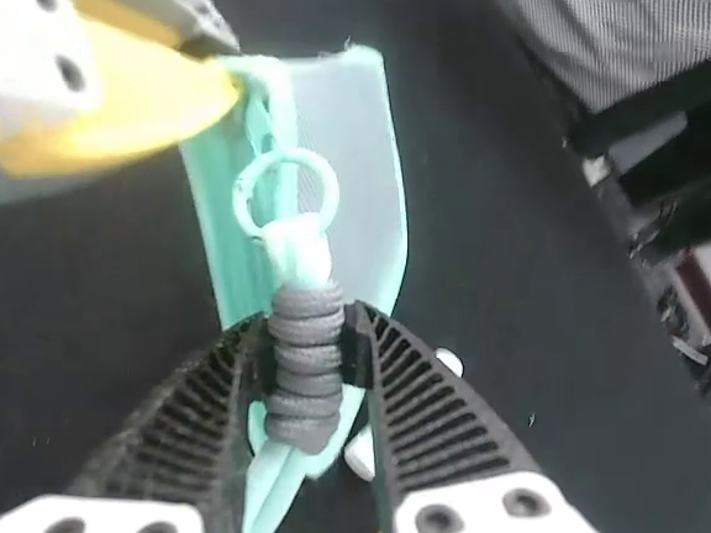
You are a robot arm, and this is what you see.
**Which one is more in the foreground, point column 631, row 38 or point column 638, row 420?
a. point column 631, row 38
b. point column 638, row 420**
b

**Tell me if point column 496, row 449 is farther away than point column 646, row 352.
a. No
b. Yes**
a

**Tell me the distance from the camera to point column 584, row 376.
a. 4 inches
b. 15 inches
c. 10 inches
d. 6 inches**
b

**Where along the depth axis is point column 447, row 433, counting from the camera (inches)? Roughly is fine.**
4 inches

**Estimate the camera's range to point column 353, row 439.
a. 7 inches
b. 12 inches
c. 19 inches
d. 5 inches**
b

**dist point column 584, row 376 to point column 638, row 420?
a. 2 inches
b. 5 inches**
a

